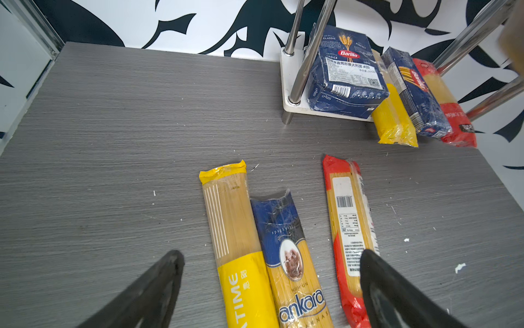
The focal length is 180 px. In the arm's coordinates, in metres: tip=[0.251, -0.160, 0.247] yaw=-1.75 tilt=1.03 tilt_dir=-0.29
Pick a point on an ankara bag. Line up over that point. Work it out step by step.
Ankara bag: at (295, 264)
Where the gripper would land: (241, 273)
Gap right in the picture ≈ 0.084 m
Gap up in the picture ≈ 0.012 m
Picture right, in the arm's axes = (cos(yaw), sin(yaw)) = (cos(-1.75), sin(-1.75)) = (-0.178, -0.984)
Picture up, in the arm's axes = (-sin(yaw), cos(yaw)) = (0.984, -0.178)
Move = gap right × picture right + gap up × picture up = 0.084 × (-0.178, -0.984) + 0.012 × (0.984, -0.178) = (-0.003, -0.085) m
Target = tip + move = (0.251, -0.160) + (-0.003, -0.085) = (0.248, -0.245) m
Distance to move = √((-0.003)² + (-0.085)²) = 0.085 m
Lined up before moving (within 0.02 m)? 0.085 ≥ 0.02, so no
